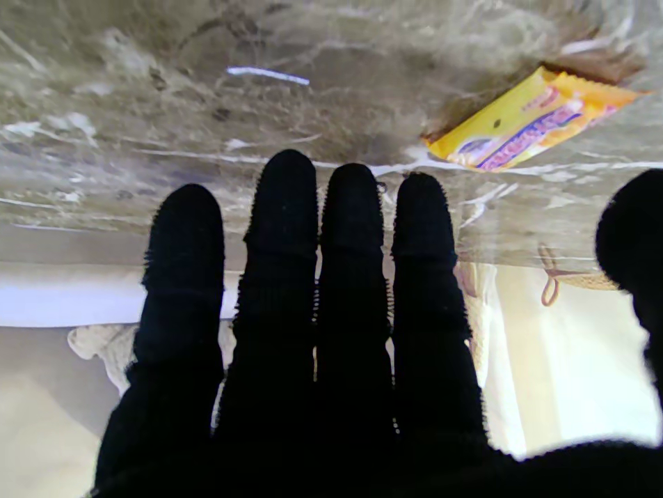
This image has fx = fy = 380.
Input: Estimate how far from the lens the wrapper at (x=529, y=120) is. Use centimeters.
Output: 13.1
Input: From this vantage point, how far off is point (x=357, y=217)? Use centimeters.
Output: 10.9
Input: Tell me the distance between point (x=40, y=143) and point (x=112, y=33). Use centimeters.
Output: 10.0
